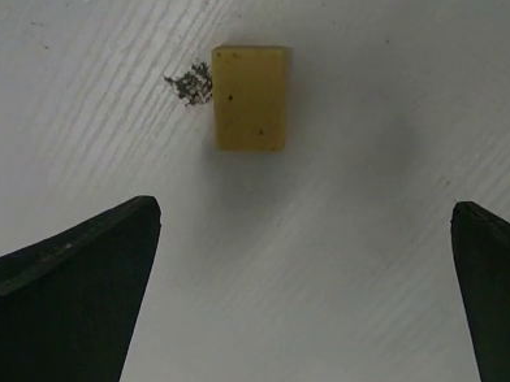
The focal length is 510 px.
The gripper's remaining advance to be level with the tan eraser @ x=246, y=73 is 3.1 centimeters.
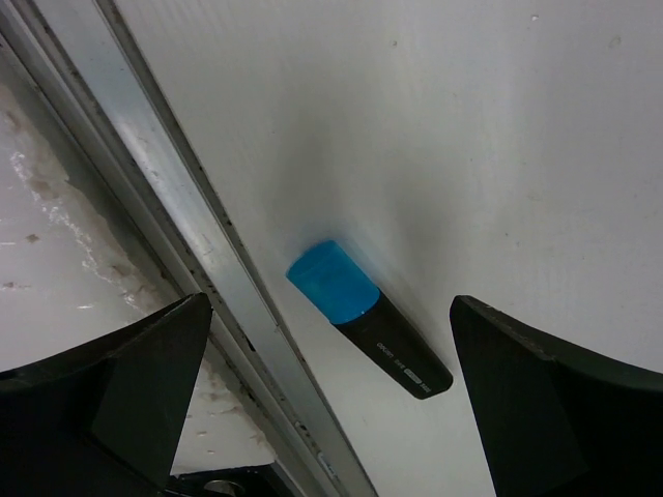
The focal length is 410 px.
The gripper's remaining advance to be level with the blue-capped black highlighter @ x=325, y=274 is 1.7 centimeters.
